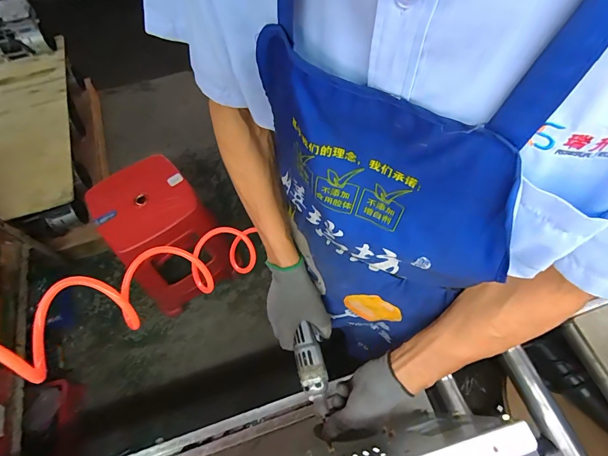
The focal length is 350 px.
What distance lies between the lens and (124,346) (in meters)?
1.350

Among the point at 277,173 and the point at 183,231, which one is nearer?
the point at 277,173

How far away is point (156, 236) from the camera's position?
3.401 feet

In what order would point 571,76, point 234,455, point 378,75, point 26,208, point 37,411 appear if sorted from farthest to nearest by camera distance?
point 26,208 > point 37,411 > point 234,455 > point 378,75 > point 571,76

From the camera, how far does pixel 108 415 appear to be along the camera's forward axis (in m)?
1.218

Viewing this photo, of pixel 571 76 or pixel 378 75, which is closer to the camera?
pixel 571 76

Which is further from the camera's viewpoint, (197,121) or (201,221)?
(197,121)

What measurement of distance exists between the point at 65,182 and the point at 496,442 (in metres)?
1.515

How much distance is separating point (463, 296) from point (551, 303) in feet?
0.309

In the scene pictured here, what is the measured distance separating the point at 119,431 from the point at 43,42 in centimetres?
176.8

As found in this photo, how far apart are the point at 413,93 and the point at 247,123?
277mm

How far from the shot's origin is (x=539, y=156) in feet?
0.679

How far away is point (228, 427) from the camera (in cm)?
60.2

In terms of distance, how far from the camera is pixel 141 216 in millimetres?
1072

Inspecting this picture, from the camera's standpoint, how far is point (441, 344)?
0.418 metres

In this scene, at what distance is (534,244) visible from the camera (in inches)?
10.07

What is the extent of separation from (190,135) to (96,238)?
723 millimetres

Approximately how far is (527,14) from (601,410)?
92.8 centimetres

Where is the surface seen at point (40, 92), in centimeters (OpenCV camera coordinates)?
(-120.9, -62.3, 159.8)

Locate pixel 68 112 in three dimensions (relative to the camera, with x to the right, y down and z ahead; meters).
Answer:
(-1.071, -0.524, 1.580)

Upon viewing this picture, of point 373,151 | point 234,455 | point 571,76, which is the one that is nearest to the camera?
point 571,76

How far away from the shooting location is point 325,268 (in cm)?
48.2

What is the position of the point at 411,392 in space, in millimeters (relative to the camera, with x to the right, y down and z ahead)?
(135, 208, 439)
